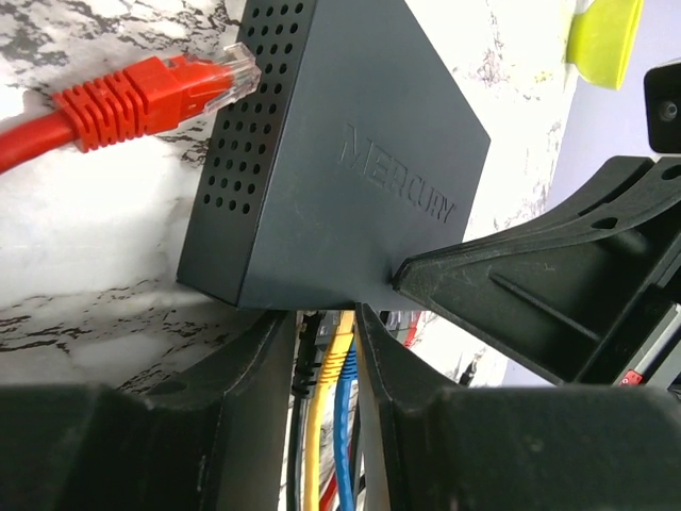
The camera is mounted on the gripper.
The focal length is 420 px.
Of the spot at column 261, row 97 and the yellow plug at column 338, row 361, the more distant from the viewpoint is the yellow plug at column 338, row 361.
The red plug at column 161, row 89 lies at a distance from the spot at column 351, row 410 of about 19 centimeters.
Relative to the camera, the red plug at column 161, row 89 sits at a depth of 8 centimeters.
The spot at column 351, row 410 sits 23 centimeters from the camera.
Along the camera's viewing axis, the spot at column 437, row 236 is 20 centimeters out.
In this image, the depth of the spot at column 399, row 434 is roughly 5 centimeters.
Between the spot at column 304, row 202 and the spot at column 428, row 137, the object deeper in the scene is the spot at column 428, row 137.
